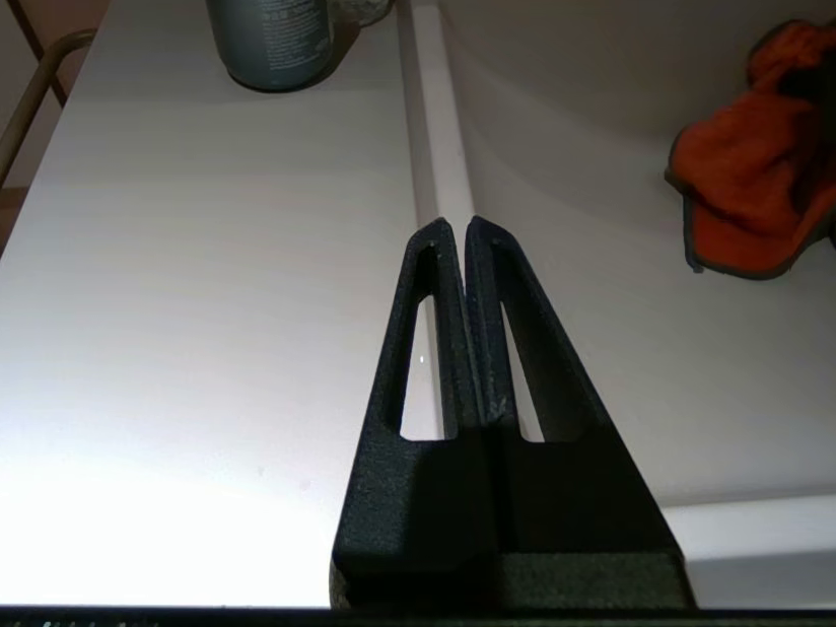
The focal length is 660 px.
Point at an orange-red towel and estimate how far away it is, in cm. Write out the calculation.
Position in the image: (767, 184)
Opposite edges: (731, 105), (835, 215)
Apparent size = √((835 - 731)² + (215 - 105)²) = 151 px
Actual size ≈ 9.5 cm
Distance from the camera = focal length · actual size / apparent size = 660 · 9.5 / 151 = 41.5 cm
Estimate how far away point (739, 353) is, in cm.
40.9
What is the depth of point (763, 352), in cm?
40.9
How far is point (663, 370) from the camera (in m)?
0.400
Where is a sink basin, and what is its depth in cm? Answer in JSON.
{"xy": [826, 402], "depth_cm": 38.6}
